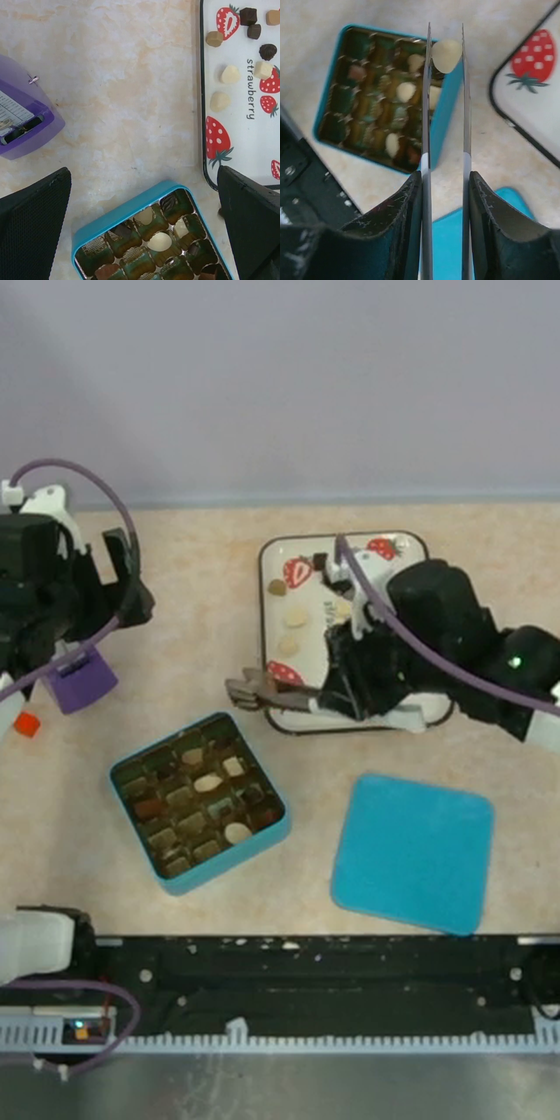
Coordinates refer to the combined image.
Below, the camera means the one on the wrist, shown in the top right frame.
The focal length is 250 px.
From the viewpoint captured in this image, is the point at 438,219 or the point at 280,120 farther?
the point at 280,120

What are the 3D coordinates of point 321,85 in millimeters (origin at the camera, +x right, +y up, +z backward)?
(-171, 97, -468)

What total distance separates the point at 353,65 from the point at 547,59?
28.5cm

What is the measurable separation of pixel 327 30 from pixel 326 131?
19.3cm

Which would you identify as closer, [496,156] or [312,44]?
[496,156]

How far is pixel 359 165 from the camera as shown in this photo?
0.431 m

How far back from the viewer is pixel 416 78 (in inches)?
14.86

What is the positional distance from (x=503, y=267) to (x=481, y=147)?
313 millimetres

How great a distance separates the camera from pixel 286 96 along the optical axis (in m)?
0.496

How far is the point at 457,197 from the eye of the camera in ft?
1.205

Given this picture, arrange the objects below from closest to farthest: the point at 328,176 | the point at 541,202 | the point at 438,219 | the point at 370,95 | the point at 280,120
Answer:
1. the point at 541,202
2. the point at 438,219
3. the point at 370,95
4. the point at 328,176
5. the point at 280,120

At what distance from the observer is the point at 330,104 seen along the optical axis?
39.9 centimetres

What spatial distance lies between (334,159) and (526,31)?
36.5 centimetres

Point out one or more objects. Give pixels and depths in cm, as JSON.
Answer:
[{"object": "box", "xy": [331, 88], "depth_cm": 39.5}]

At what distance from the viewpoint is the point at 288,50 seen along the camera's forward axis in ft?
1.639

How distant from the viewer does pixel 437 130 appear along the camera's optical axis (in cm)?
34.0

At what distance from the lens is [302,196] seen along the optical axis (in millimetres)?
463

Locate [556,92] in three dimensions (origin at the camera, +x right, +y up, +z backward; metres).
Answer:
(0.183, 0.064, -0.318)
